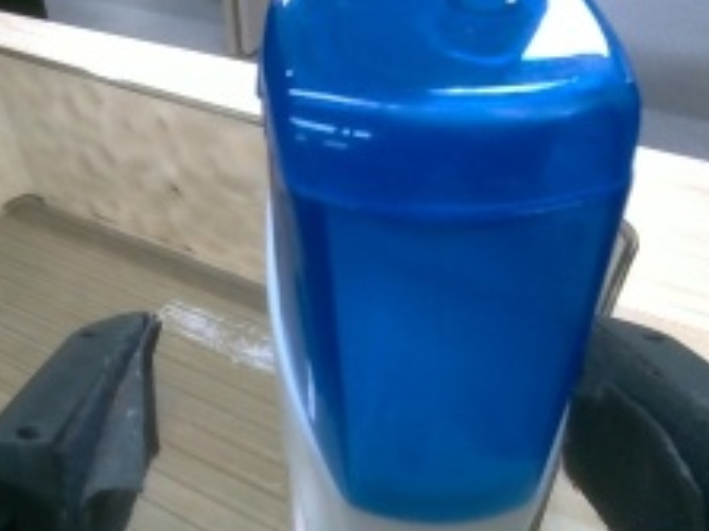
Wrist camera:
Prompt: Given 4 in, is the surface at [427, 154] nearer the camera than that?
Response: yes

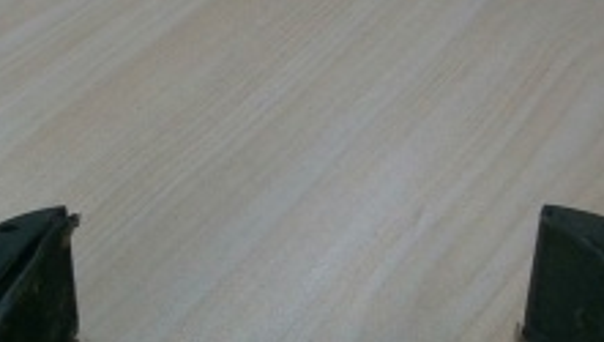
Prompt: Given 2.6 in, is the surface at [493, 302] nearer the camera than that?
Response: no

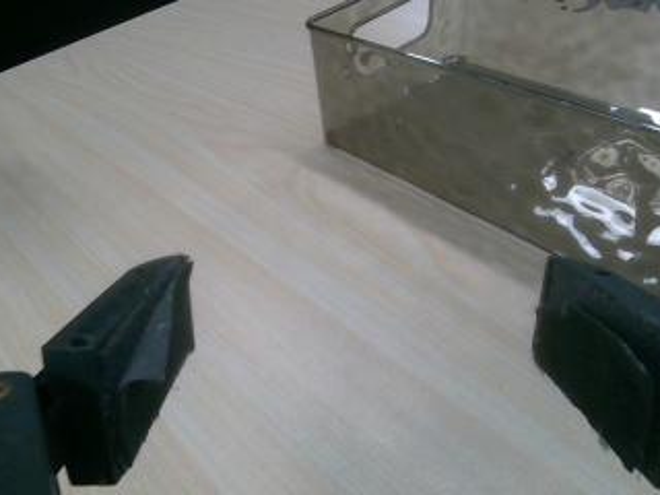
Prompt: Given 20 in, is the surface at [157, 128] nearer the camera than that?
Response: yes

